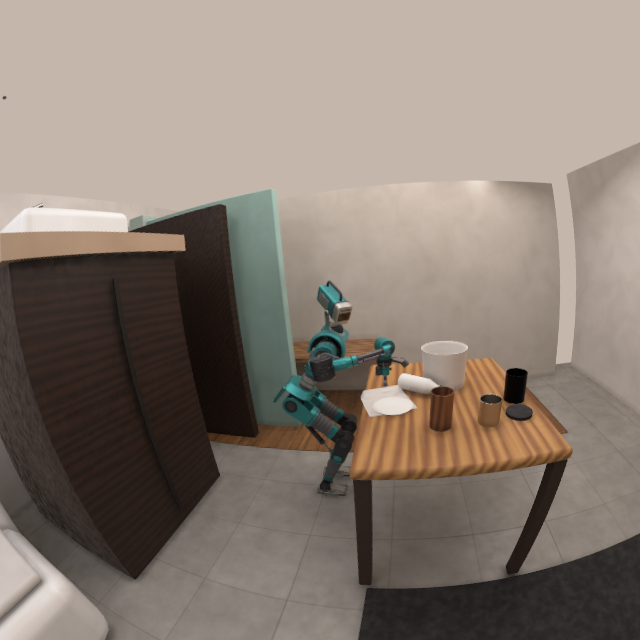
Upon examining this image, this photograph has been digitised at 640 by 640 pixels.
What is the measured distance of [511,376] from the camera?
1101 millimetres

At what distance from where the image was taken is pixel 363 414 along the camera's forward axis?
4.124ft

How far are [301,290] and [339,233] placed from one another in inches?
28.90

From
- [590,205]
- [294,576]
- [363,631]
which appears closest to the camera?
[363,631]

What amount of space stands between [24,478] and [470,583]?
266.2 centimetres

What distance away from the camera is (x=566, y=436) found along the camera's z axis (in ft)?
5.70

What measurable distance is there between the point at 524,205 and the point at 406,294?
1.66 meters

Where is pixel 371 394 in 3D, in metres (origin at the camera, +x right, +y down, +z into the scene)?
(0.252, 0.364, 1.441)

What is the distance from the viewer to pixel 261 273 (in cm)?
244.6

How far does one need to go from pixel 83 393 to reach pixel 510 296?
3.57m

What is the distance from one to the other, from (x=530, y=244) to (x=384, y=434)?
2808 millimetres

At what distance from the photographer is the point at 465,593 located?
0.84 metres

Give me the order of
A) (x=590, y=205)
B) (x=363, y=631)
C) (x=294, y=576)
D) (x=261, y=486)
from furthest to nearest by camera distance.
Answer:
(x=590, y=205) → (x=261, y=486) → (x=294, y=576) → (x=363, y=631)

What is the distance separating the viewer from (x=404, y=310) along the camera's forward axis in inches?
120.80

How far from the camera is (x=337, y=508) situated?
5.257 feet

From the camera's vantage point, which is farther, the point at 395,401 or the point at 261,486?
the point at 261,486

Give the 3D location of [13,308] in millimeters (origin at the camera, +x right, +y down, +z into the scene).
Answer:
(-1125, -42, 706)

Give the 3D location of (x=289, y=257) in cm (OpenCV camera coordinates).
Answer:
(-32.9, -67.5, 322.0)

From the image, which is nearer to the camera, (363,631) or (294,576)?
(363,631)

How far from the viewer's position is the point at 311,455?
2.21 m

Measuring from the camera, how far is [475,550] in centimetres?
108.5

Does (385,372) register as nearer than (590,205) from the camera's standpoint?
Yes

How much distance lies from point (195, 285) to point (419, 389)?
1.89 meters
